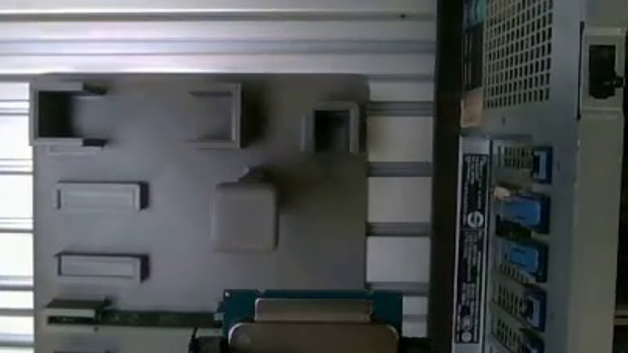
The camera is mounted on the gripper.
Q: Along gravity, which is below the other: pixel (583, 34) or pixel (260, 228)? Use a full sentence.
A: Of pixel (583, 34) and pixel (260, 228), pixel (260, 228) is lower.
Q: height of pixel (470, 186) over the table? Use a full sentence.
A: Pixel (470, 186) is 17 millimetres above the table.
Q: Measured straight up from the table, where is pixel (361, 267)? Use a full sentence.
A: Relative to the table, the height of pixel (361, 267) is 0 millimetres.
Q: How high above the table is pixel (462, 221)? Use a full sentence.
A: Pixel (462, 221) is 17 millimetres above the table.
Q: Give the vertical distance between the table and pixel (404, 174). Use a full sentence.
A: Relative to the table, the height of pixel (404, 174) is 0 millimetres.
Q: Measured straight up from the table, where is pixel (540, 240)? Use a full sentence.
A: Measured up from the table, pixel (540, 240) is at 140 millimetres.
